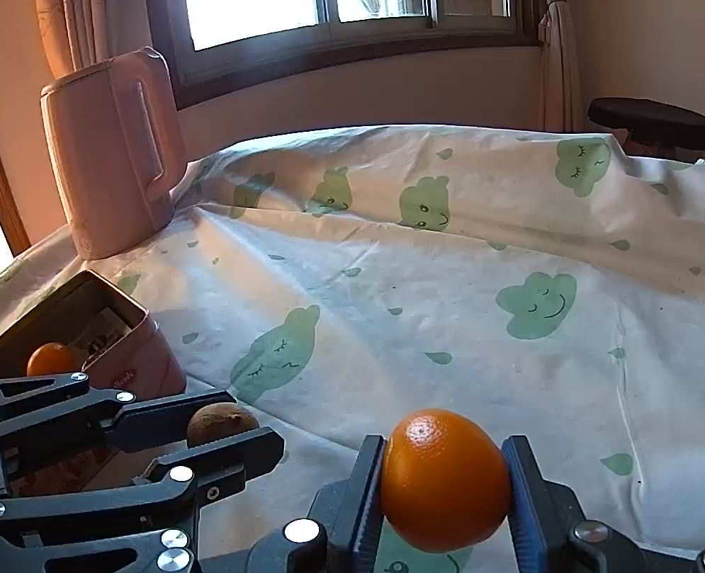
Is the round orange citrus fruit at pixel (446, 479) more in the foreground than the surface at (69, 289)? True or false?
True
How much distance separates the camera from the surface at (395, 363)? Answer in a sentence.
I'd say 20.6 cm.
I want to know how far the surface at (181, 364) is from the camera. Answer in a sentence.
The depth is 24.8 cm.
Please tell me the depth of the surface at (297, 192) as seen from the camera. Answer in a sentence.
It's 40.6 cm away.
